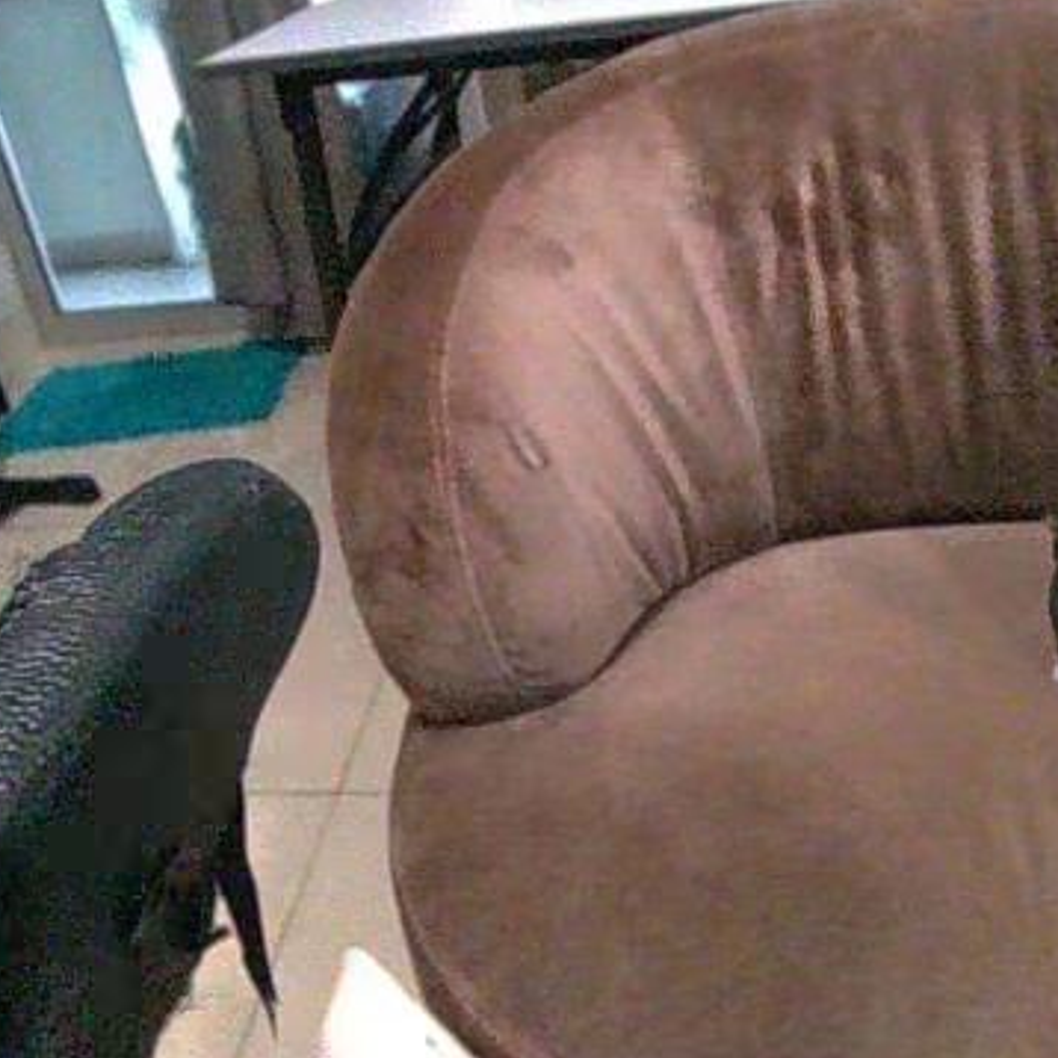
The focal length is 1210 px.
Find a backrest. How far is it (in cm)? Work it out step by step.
Position in the image: (766, 291)
Endpoints: (759, 17), (946, 521)
Span in the image = sqrt((946 - 759)^2 + (521 - 17)^2) = 538 px
True span: about 39.8 cm
Depth = focal length * true span / span in the image = 1210 * 39.8 / 538 = 89.5 cm
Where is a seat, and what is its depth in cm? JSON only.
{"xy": [722, 370], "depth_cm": 84.3}
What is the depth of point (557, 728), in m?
0.738
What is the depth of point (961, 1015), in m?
0.528
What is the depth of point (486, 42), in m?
1.015
